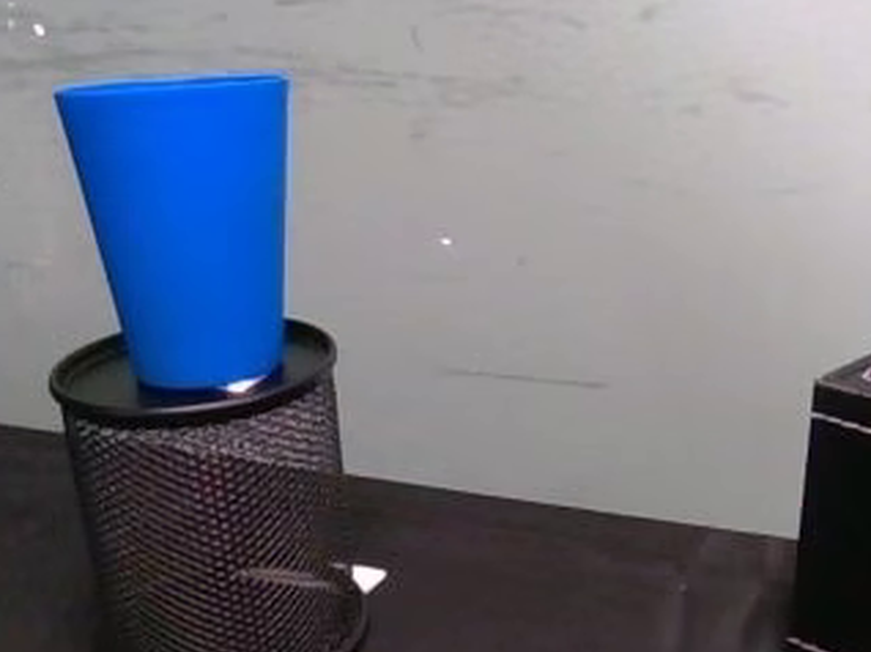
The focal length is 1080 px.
The blue cup is approximately five centimetres in width.
From the lens, the blue cup is about twenty-eight centimetres away.
The longest side of the blue cup is approximately nine centimetres.
